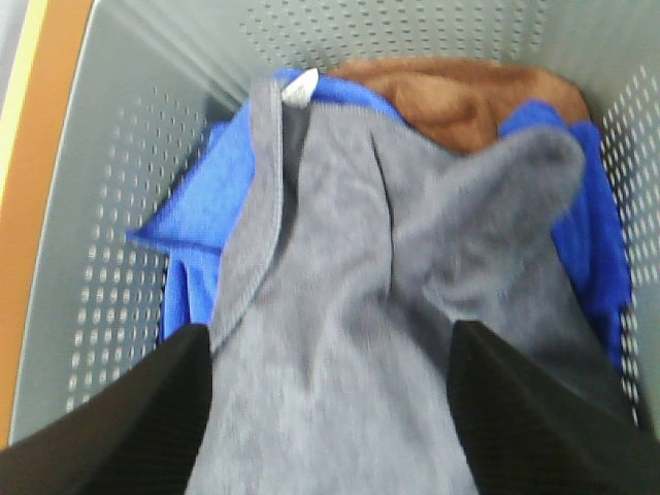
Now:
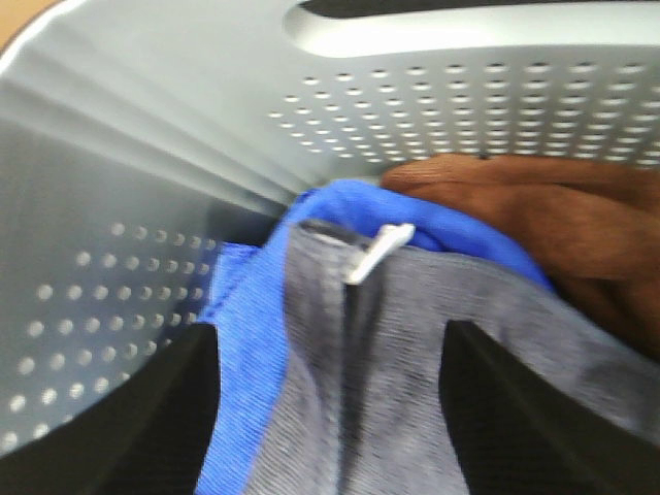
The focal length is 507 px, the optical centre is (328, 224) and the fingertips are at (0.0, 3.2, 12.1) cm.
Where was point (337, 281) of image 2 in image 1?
[278, 102]
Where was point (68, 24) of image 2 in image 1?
out of view
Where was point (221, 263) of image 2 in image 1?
[212, 136]
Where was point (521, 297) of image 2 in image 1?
[385, 125]
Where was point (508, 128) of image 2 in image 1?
[380, 38]
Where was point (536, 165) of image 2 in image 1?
[401, 61]
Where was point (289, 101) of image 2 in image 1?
[250, 14]
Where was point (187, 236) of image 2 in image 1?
[190, 111]
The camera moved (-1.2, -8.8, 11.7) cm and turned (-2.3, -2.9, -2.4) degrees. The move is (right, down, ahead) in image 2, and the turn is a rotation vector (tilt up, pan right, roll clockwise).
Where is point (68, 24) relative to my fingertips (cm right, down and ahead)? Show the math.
In image 1: out of view, so can't triangulate
Estimated depth ≈ 11.5 cm
Right of the camera = (x − centre x) × depth / focal length = (68 − 328) × 11.5 / 507 = -5.9 cm
Down from the camera = (y − centre y) × depth / focal length = (24 − 224) × 11.5 / 507 = -4.5 cm
Offset = (right, down, depth) − fingertips = (-5.9, -4.5, 11.5) − (0.0, 3.2, 12.1) = (-5.9, -7.7, -0.6) cm
Between the fingers? no
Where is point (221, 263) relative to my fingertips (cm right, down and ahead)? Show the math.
In image 1: (212, 136)
Lens distortion: small
Without the rotation = (212, 136) rotated by (2.3, 2.9, 2.4) degrees = (242, 112)
Shift in y = 112 − 263 = -151 px
Pixels from centre = 112 − 224 = -112 px
Depth = (focal length × move down − pixels from centre × move ahead) / shift = (507 × (-8.8) − (-112) × 11.7) / (-151) = (-4461.6 − (-1310.4)) / (-151) = -3151.2 / (-151) = 20.9 cm
Right of the camera = (x − centre x) × depth / focal length = (221 − 328) × 20.9 / 507 = -4.4 cm
Down from the camera = (y − centre y) × depth / focal length = (263 − 224) × 20.9 / 507 = 1.6 cm
Offset = (right, down, depth) − fingertips = (-4.4, 1.6, 20.9) − (0.0, 3.2, 12.1) = (-4.4, -1.6, 8.8) cm
Between the fingers? no
